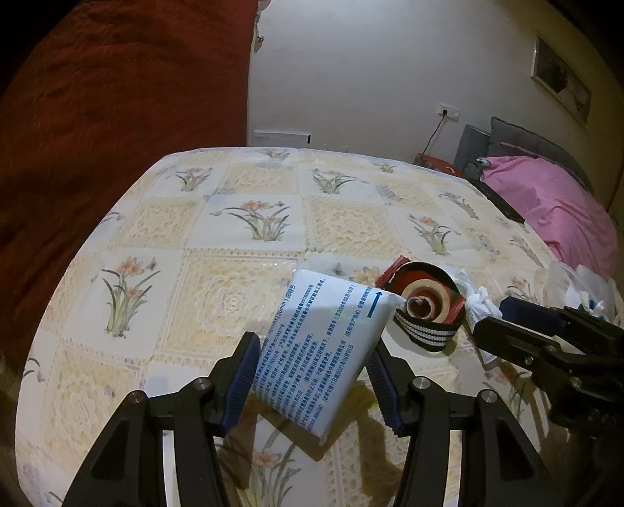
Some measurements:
### What's the range from the camera to the surface at (233, 136), in metres? No need to be exact.
1.19 m

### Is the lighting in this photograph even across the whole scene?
No, the middle of the scene is well lit while the edges and some corners are noticeably darker.

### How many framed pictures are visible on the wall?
One

### What is the true 3D distance from the point at (426, 311) to the flowered tablecloth at (218, 234), in metres? No need to be exact.
0.19 m

### Which one's further back, the white soft packet at (327, 335) or the flowered tablecloth at (218, 234)?
The flowered tablecloth

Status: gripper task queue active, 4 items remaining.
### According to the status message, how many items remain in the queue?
4 items

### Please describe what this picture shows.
Black gripper jaws are positioned around a white packet with blue printing above a table with a floral covering, with other small items nearby and a pink-covered piece of furniture in the background.

### the depth at the point at (426, 311), in metres? No need to be exact.
0.16 m

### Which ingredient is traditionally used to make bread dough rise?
Yeast

